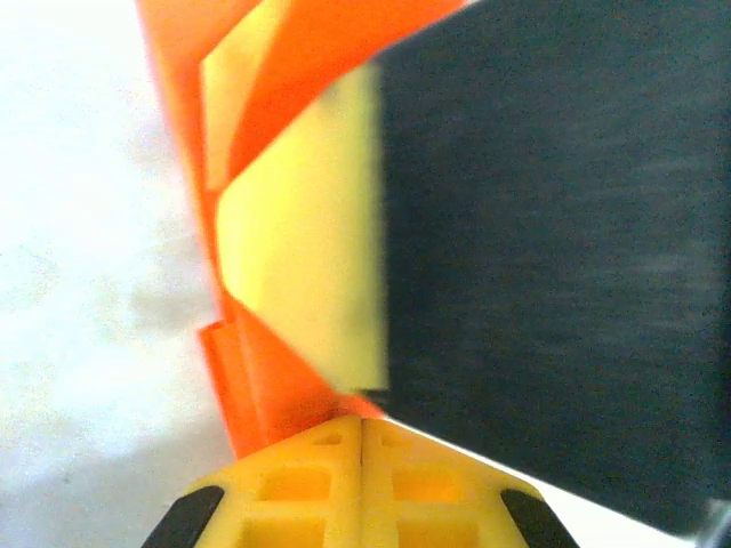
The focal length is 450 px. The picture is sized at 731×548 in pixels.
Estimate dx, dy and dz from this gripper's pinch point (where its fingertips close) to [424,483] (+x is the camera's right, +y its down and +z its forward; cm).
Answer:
(1.0, -0.1, -2.2)

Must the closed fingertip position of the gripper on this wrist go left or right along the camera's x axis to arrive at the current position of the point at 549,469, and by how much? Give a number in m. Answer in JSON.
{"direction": "right", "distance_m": 0.018}

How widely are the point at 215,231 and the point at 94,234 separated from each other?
0.018 m

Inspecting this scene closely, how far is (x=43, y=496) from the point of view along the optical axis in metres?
0.068

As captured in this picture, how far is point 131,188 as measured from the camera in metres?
0.069

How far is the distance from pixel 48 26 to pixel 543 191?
0.221 ft

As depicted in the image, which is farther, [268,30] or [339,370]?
[268,30]

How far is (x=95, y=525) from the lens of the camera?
0.072 meters

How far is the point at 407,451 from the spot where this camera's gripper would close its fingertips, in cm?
2.0

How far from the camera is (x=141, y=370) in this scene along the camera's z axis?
7.3cm

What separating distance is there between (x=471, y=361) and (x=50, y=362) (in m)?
0.061

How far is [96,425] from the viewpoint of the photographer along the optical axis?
0.070 metres

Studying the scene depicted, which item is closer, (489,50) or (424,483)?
(489,50)

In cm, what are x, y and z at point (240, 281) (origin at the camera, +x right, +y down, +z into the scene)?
(-1.7, 0.1, 6.6)

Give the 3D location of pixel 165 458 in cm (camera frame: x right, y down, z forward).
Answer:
(-3.3, 3.1, 7.7)

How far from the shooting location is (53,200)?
6.3cm

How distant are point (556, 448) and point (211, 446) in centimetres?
6.1

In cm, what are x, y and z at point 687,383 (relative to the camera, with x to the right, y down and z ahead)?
(2.9, 0.9, 3.9)

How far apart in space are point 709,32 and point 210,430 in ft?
0.280

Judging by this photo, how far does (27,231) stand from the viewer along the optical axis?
6.2 centimetres

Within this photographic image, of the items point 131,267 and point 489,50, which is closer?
point 489,50

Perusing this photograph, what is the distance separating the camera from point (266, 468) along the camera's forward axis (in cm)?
7.0

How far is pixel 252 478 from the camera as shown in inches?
2.63

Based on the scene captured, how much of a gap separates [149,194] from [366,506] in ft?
0.184
